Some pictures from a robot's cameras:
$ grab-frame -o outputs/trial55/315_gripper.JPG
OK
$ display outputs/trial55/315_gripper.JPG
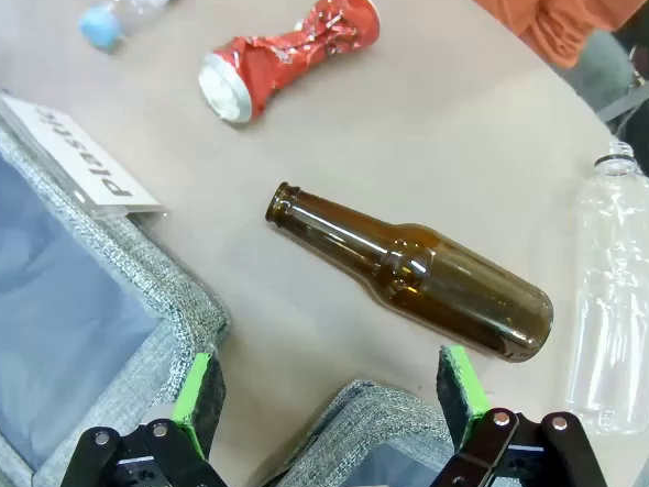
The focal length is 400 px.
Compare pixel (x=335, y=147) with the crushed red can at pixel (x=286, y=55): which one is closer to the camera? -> The crushed red can at pixel (x=286, y=55)
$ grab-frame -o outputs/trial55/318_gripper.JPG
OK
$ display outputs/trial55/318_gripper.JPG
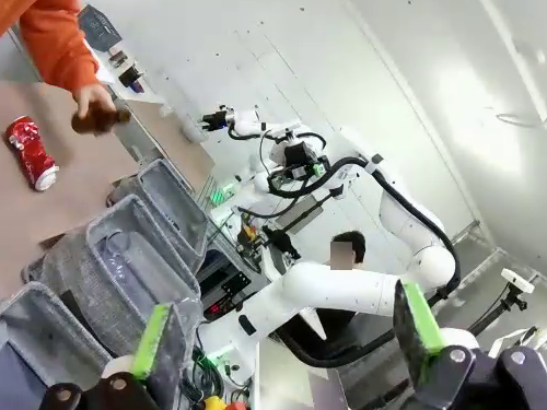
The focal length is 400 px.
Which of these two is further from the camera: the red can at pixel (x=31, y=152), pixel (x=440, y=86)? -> Pixel (x=440, y=86)
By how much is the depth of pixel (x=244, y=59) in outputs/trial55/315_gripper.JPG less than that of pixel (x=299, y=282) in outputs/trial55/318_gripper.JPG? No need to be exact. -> 72 cm
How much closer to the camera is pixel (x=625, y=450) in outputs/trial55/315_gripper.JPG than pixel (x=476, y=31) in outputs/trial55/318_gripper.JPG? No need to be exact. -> 164 cm
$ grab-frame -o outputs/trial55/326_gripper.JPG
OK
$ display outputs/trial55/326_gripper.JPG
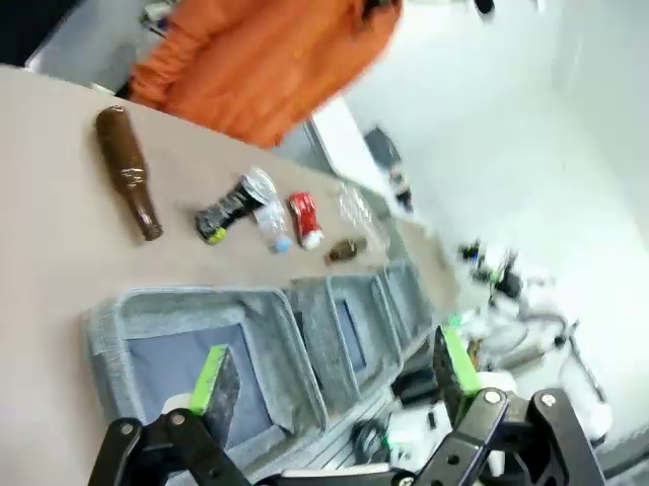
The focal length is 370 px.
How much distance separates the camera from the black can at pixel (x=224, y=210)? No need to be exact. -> Approx. 51 cm
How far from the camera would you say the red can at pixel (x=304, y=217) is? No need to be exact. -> Approx. 79 cm
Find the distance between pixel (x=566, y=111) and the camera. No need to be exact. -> Approx. 275 cm
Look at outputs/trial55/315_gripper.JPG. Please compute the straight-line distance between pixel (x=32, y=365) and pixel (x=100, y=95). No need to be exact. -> Approx. 20 cm
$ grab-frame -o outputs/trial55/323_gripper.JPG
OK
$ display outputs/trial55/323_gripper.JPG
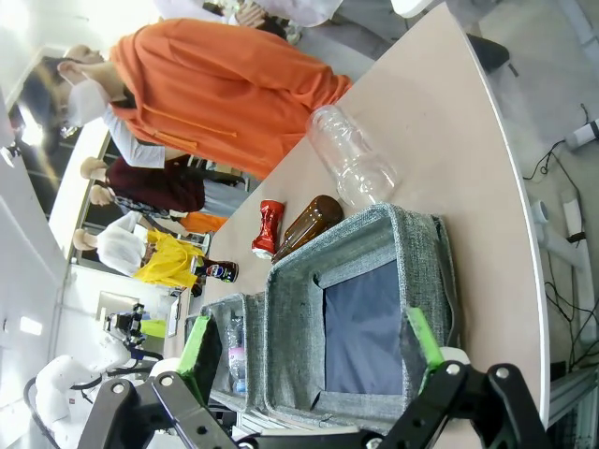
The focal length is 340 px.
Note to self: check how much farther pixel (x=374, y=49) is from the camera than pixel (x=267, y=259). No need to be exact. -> Approx. 24 cm
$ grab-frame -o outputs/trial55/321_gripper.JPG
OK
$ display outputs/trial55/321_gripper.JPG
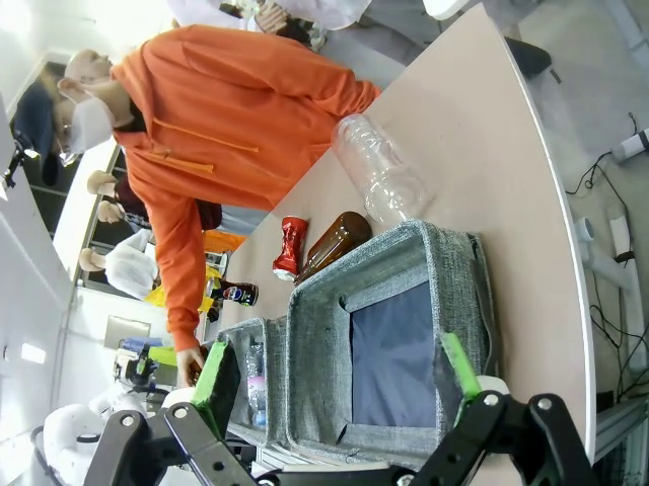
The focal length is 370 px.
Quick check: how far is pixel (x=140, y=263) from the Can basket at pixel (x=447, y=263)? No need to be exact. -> Approx. 250 cm
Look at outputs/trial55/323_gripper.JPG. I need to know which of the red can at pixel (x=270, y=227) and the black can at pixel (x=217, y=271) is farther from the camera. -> The black can
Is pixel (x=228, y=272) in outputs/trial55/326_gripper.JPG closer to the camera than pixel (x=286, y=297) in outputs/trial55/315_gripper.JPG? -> No
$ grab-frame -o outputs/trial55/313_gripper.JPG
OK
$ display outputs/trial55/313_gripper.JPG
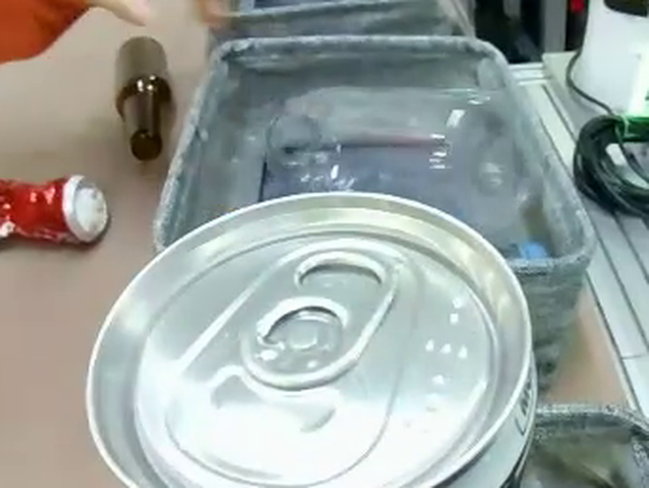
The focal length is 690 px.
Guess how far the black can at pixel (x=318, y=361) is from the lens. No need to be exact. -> Approx. 10 cm
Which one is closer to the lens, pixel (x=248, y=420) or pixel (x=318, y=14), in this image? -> Pixel (x=248, y=420)
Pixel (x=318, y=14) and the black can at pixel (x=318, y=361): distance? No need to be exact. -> Approx. 54 cm
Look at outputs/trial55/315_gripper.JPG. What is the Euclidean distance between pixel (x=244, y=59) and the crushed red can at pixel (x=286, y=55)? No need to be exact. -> Approx. 3 cm
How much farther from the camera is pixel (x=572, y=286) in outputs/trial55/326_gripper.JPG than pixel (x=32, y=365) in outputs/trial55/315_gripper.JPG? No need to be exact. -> 256 cm
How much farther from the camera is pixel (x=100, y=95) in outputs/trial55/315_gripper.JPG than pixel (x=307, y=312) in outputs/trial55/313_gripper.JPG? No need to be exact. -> 14 cm
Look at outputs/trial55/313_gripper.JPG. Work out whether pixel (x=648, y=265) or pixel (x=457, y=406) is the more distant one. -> Pixel (x=648, y=265)
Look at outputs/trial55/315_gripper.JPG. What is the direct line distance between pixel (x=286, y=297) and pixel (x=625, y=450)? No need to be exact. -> Approx. 37 cm
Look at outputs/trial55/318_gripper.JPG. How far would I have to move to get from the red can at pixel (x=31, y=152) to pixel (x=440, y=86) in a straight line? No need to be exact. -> Approx. 288 cm
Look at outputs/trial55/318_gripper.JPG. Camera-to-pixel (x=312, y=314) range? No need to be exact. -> Approx. 233 cm
